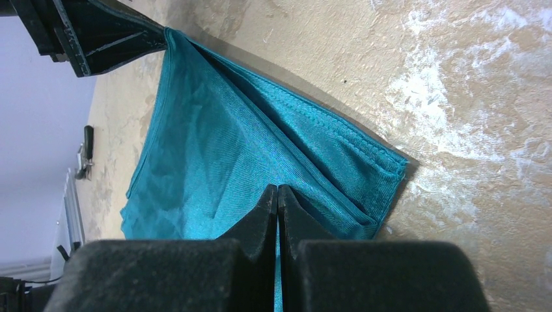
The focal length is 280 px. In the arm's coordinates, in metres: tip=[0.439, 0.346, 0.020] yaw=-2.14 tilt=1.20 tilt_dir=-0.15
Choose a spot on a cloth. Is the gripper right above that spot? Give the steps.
Cloth: at (242, 136)
Where the gripper would land: (287, 189)
Offset right in the picture ≈ -0.037 m
Offset up in the picture ≈ 0.034 m
Picture right, in the arm's axes = (cos(yaw), sin(yaw)) = (cos(-2.14), sin(-2.14)) = (-0.539, -0.842)
Picture up, in the arm's axes = (-sin(yaw), cos(yaw)) = (0.842, -0.539)
Move = offset right × picture right + offset up × picture up = -0.037 × (-0.539, -0.842) + 0.034 × (0.842, -0.539) = (0.049, 0.013) m
New position = tip + move = (0.439, 0.346) + (0.049, 0.013) = (0.488, 0.359) m
Length of the move = √(0.049² + 0.013²) = 0.051 m
Lined up (within 0.02 m)? 0.051 ≥ 0.02, so no
